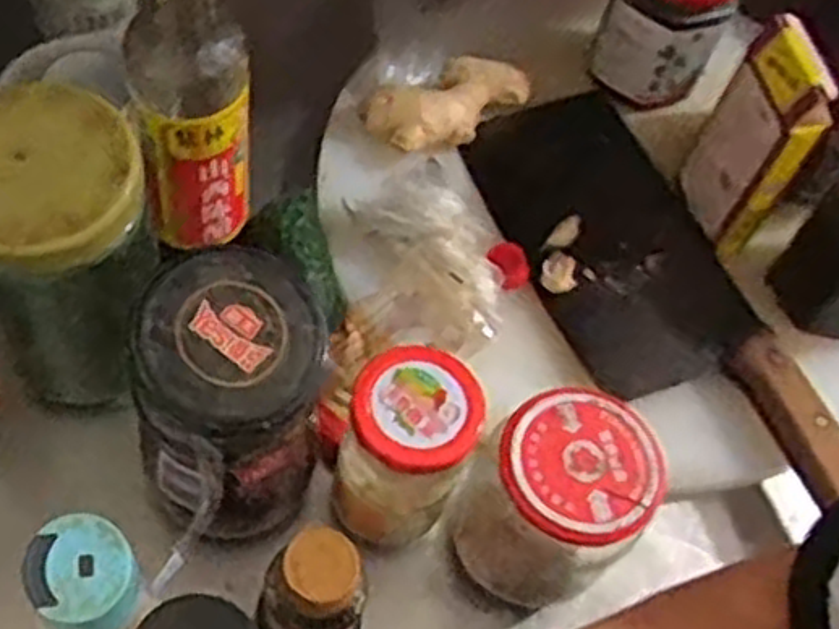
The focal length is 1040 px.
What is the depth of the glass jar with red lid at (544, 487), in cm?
51.4
